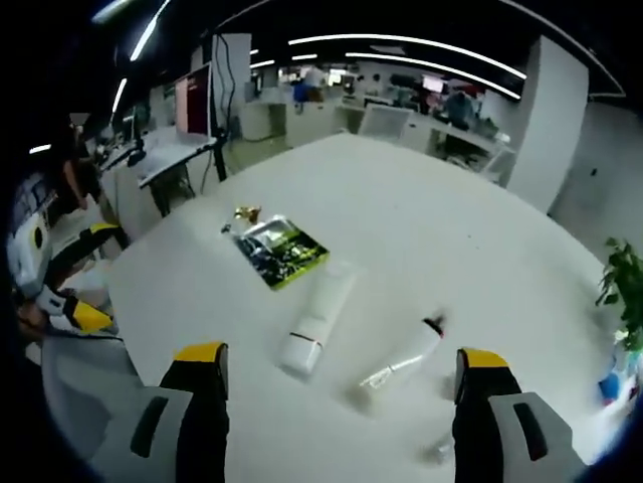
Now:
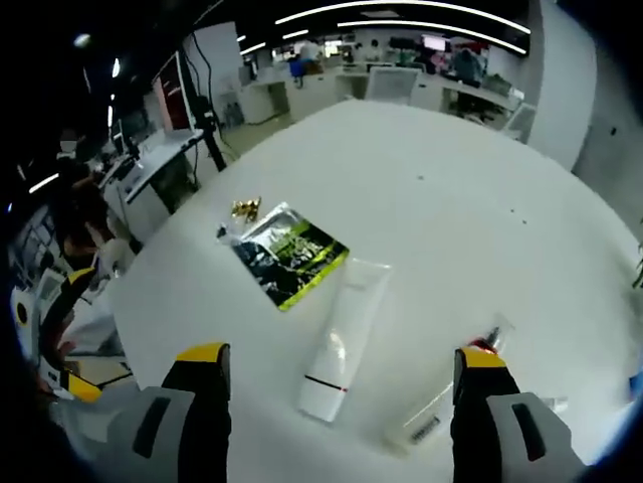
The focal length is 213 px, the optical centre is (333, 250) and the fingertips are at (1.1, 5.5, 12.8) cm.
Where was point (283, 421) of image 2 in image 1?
[268, 373]
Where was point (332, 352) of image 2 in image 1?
[312, 318]
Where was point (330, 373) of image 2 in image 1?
[310, 332]
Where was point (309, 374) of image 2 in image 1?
[294, 332]
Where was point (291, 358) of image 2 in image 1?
[278, 326]
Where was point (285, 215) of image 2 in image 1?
[281, 223]
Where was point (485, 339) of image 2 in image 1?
[432, 320]
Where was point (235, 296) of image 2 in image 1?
[233, 278]
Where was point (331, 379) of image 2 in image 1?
[311, 336]
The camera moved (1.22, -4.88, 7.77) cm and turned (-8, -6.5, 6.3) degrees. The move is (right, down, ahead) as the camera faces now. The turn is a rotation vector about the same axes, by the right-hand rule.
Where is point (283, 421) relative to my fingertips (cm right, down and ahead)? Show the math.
In image 1: (268, 373)
Lens distortion: too large to triangulate
Depth by eye ≈ 16.5 cm
Right of the camera ≈ -5.2 cm
Down from the camera ≈ 17.7 cm
Offset = (right, down, depth) − fingertips = (-5.2, 17.7, 16.5) − (1.1, 5.5, 12.8) = (-6.3, 12.2, 3.7) cm
Would the fingertips close on that exact spot? no
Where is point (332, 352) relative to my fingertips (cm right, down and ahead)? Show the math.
In image 1: (312, 318)
Lens distortion: too large to triangulate
Depth by eye ≈ 18.7 cm
Right of the camera ≈ -0.1 cm
Down from the camera ≈ 9.7 cm
Offset = (right, down, depth) − fingertips = (-0.1, 9.7, 18.7) − (1.1, 5.5, 12.8) = (-1.2, 4.2, 5.9) cm
Would the fingertips close on that exact spot? no
